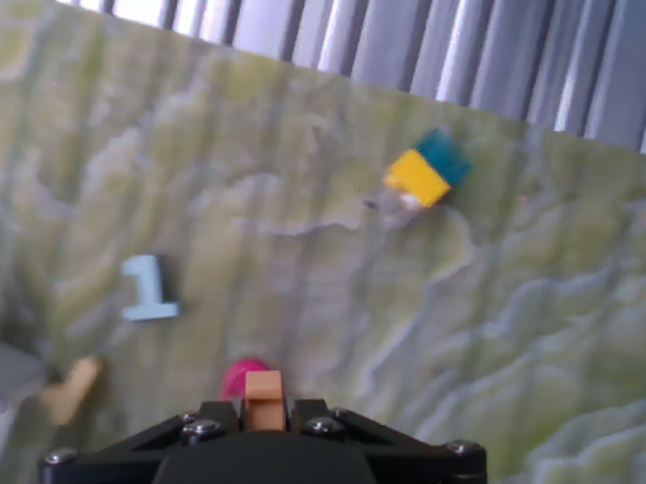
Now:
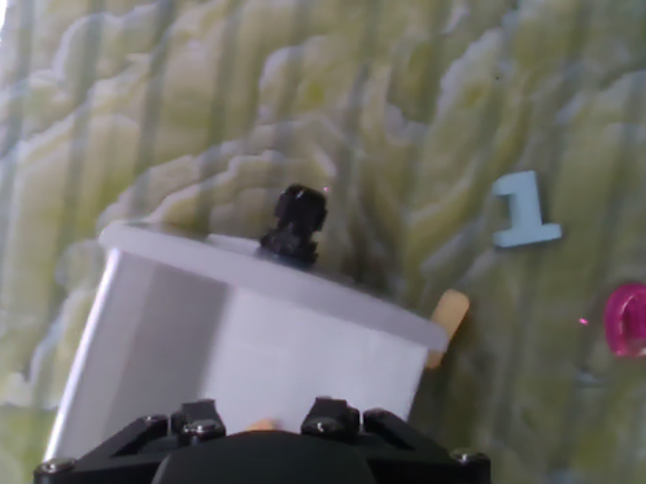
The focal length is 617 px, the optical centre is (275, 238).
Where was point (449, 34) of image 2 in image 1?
[94, 128]
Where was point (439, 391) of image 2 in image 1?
[75, 446]
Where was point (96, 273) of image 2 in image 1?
out of view
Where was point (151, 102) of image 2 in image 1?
out of view
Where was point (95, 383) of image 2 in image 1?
out of view
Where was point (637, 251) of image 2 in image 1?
[255, 330]
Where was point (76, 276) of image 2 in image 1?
out of view
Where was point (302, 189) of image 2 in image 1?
out of view
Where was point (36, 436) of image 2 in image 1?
out of view
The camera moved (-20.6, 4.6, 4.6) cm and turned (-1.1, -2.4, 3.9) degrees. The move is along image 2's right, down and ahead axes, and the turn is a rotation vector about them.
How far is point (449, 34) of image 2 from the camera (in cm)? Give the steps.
Match in image 1: (94, 128)
Lens distortion: small
With the camera's turn undone = (94, 128) rotated by (1.1, 2.4, -3.9) degrees = (114, 129)
Disparity in x = 114 − 449 = -335 px
Pixels from centre = 114 − 275 = -161 px
Depth = (focal length × move right − pixels from centre × move ahead) / disparity = (617 × (-20.6) − (-161) × 4.6) / (-335) = (-12710.2 − (-740.6)) / (-335) = -11969.6 / (-335) = 35.7 cm
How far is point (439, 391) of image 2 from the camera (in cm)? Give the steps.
Match in image 1: (75, 446)
Lens distortion: small
With the camera's turn undone = (75, 446) rotated by (1.1, 2.4, -3.9) degrees = (118, 442)
Disparity in x = 118 − 439 = -321 px
Pixels from centre = 118 − 275 = -157 px
Depth = (focal length × move right − pixels from centre × move ahead) / disparity = (617 × (-20.6) − (-157) × 4.6) / (-321) = (-12710.2 − (-722.2)) / (-321) = -11988 / (-321) = 37.3 cm
